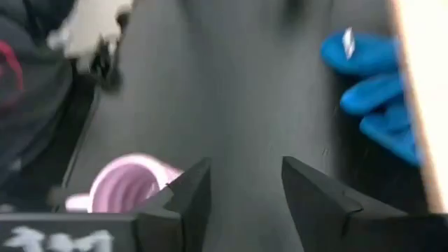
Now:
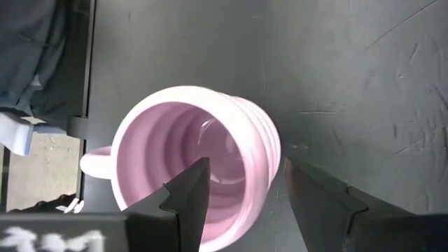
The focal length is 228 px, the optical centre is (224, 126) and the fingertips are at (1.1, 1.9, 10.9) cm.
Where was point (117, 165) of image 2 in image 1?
[93, 198]
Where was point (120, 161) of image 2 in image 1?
[96, 196]
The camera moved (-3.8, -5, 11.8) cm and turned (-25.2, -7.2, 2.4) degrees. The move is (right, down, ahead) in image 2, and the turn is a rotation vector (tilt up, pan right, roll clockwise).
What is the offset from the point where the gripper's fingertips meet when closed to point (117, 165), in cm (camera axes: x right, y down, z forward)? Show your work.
Match in image 1: (93, 198)
Lens distortion: small
Corrected for the turn = (93, 198) rotated by (25.2, 7.2, -2.4) degrees = (134, 98)
Parallax in y = 98 - 165 = -67 px
Pixels from centre = 98 - 126 = -28 px
Depth = (focal length * move down - pixels from centre * move ahead) / parallax = (228 * (-5) - (-28) * 11.8) / (-67) = (-1140 - (-330.4)) / (-67) = -809.6 / (-67) = 12.1 cm
Right of the camera = (x - centre x) * depth / focal length = (117 - 224) * 12.1 / 228 = -5.7 cm
Down from the camera = (y - centre y) * depth / focal length = (165 - 126) * 12.1 / 228 = 2.1 cm
Offset = (right, down, depth) - fingertips = (-5.7, 2.1, 12.1) - (1.1, 1.9, 10.9) = (-6.8, 0.2, 1.2) cm
Between the fingers? no
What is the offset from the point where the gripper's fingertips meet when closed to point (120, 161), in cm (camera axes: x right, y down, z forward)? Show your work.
Match in image 1: (96, 196)
Lens distortion: small
Corrected for the turn = (96, 196) rotated by (25.2, 7.2, -2.4) degrees = (136, 97)
Parallax in y = 97 - 161 = -64 px
Pixels from centre = 97 - 126 = -29 px
Depth = (focal length * move down - pixels from centre * move ahead) / parallax = (228 * (-5) - (-29) * 11.8) / (-64) = (-1140 - (-342.2)) / (-64) = -797.8 / (-64) = 12.5 cm
Right of the camera = (x - centre x) * depth / focal length = (120 - 224) * 12.5 / 228 = -5.7 cm
Down from the camera = (y - centre y) * depth / focal length = (161 - 126) * 12.5 / 228 = 1.9 cm
Offset = (right, down, depth) - fingertips = (-5.7, 1.9, 12.5) - (1.1, 1.9, 10.9) = (-6.8, 0.0, 1.6) cm
Between the fingers? no
